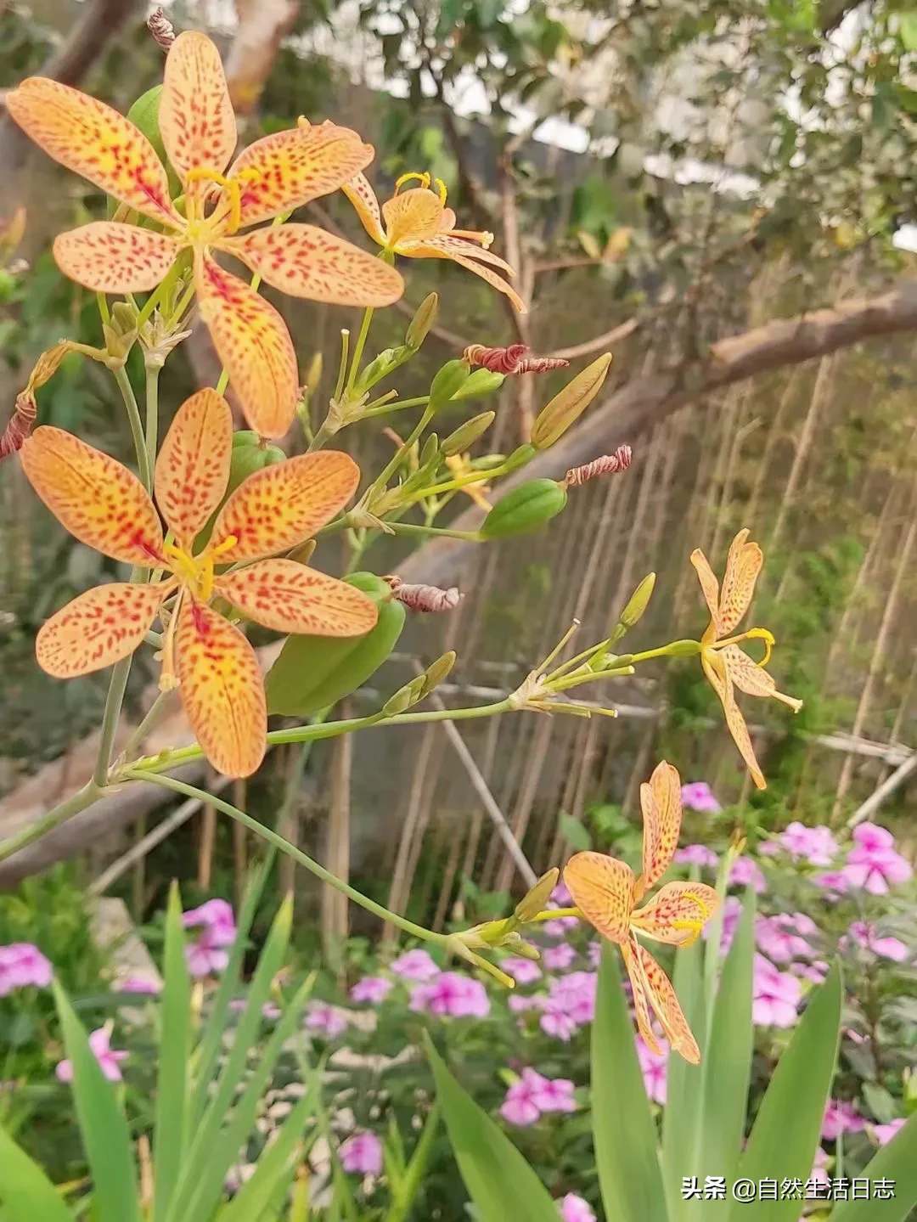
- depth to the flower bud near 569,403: 0.20 m
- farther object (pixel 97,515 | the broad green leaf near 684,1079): The broad green leaf near 684,1079
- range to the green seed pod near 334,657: 0.17 m
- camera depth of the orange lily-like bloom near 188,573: 0.16 m
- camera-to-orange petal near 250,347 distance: 0.14 m
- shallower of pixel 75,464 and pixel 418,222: Pixel 75,464
